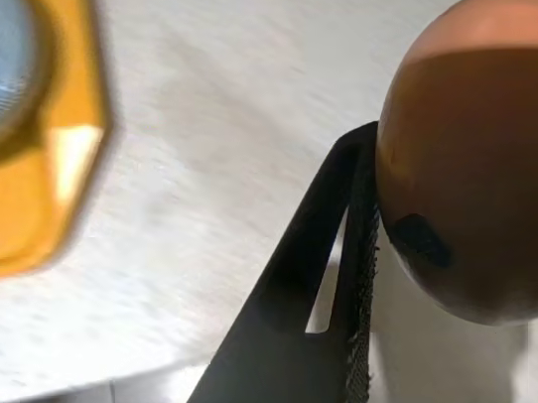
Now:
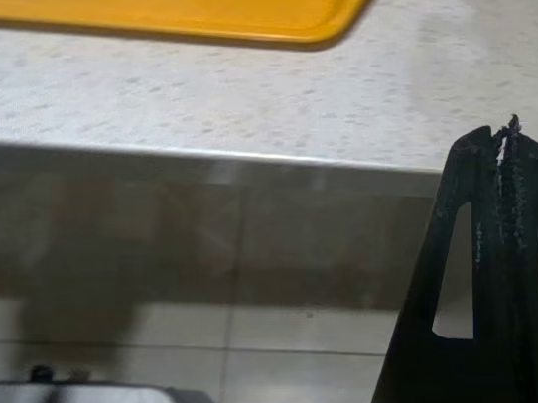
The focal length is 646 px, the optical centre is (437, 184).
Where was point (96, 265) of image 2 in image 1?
out of view
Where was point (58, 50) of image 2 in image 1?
out of view
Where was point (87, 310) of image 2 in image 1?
out of view
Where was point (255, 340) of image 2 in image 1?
hidden
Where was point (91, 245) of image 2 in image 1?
out of view
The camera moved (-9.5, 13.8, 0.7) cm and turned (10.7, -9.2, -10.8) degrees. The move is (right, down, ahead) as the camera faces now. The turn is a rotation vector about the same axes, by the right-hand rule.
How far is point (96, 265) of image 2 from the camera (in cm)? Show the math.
Same point in image 1: out of view, so can't triangulate
Depth by eye ≈ 110.9 cm
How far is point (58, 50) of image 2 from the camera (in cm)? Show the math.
Same point in image 1: out of view, so can't triangulate
Depth by eye ≈ 31.1 cm
